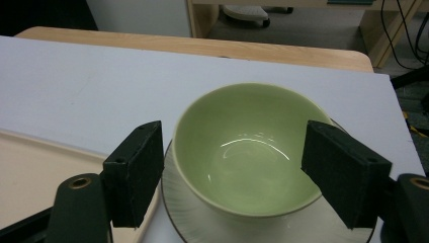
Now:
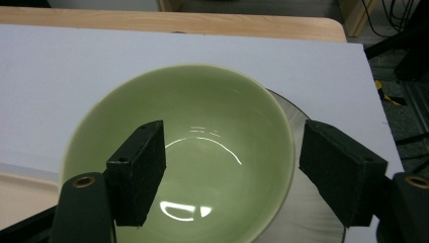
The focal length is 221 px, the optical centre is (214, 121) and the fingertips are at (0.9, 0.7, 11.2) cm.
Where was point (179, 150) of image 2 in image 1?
[237, 148]
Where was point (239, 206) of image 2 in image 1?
[288, 193]
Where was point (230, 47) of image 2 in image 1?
[271, 71]
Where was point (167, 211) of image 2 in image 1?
[229, 193]
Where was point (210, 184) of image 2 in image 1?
[264, 176]
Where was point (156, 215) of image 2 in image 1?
[221, 195]
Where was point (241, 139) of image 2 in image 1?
[290, 142]
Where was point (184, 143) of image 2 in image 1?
[241, 143]
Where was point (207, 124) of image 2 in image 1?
[263, 129]
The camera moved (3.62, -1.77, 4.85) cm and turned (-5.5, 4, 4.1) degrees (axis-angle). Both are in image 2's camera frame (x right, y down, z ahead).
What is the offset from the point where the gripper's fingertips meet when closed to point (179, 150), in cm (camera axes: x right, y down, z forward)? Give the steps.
Match in image 1: (237, 148)
Lens distortion: small
With the camera's turn undone = (237, 148) rotated by (5.5, -4, -4.1) degrees = (222, 125)
Shift in x = 222 − 179 = 43 px
Pixels from centre = 222 − 214 = 8 px
Depth = (focal length × move right − pixels from centre × move ahead) ÷ shift = (221 × 3.62 − 8 × 4.85) ÷ 43 = (800.02 − 38.8) ÷ 43 = 761.22 ÷ 43 = 17.7 cm
Right of the camera = (x − centre x) × depth ÷ focal length = (179 − 214) × 17.7 ÷ 221 = -2.8 cm
Down from the camera = (y − centre y) × depth ÷ focal length = (150 − 121) × 17.7 ÷ 221 = 2.3 cm
From the fingertips = (right, down, depth) − fingertips = (-2.8, 2.3, 17.7) − (0.9, 0.7, 11.2) = (-3.7, 1.6, 6.5) cm
Is that point where the fingertips would close? no
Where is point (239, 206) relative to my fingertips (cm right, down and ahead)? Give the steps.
Match in image 1: (288, 193)
Lens distortion: small
With the camera's turn undone = (288, 193) rotated by (5.5, -4, -4.1) degrees = (274, 164)
Shift in y = 164 − 206 = -42 px
Pixels from centre = 164 − 121 = 43 px
Depth = (focal length × move down − pixels from centre × move ahead) ÷ shift = (221 × (-1.77) − 43 × 4.85) ÷ (-42) = (-391.17 − 208.55) ÷ (-42) = -599.72 ÷ (-42) = 14.3 cm
Right of the camera = (x − centre x) × depth ÷ focal length = (239 − 214) × 14.3 ÷ 221 = 1.6 cm
Down from the camera = (y − centre y) × depth ÷ focal length = (206 − 121) × 14.3 ÷ 221 = 5.5 cm
From the fingertips = (right, down, depth) − fingertips = (1.6, 5.5, 14.3) − (0.9, 0.7, 11.2) = (0.7, 4.8, 3.1) cm
Is that point where the fingertips would close? no
